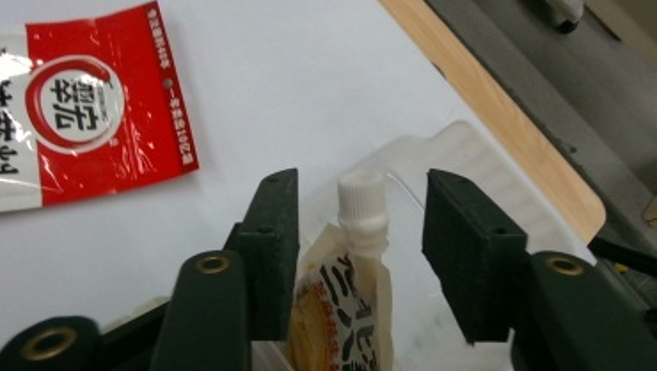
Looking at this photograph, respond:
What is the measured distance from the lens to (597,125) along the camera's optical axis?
56.13 inches

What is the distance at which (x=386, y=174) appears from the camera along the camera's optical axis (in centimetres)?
33.8

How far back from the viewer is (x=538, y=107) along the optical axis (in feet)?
4.496

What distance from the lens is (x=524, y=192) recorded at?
0.269m

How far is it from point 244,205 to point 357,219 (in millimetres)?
173

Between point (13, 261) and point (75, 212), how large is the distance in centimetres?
4.3

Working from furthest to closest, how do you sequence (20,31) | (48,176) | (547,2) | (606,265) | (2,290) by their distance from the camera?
(547,2)
(606,265)
(20,31)
(48,176)
(2,290)

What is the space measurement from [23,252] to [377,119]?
0.934 feet

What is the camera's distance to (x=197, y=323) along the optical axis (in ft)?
0.178

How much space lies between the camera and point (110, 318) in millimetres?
240

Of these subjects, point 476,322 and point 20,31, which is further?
point 20,31

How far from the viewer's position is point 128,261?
25.5 centimetres

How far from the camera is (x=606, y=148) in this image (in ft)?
4.562

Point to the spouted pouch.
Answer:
(345,290)

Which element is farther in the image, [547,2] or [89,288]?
[547,2]

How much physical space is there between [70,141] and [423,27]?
39.0 centimetres

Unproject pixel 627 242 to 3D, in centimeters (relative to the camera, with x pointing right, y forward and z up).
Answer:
(96.6, 123.8, -18.3)

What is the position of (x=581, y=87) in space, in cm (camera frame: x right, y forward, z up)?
(99.2, 148.9, 38.3)
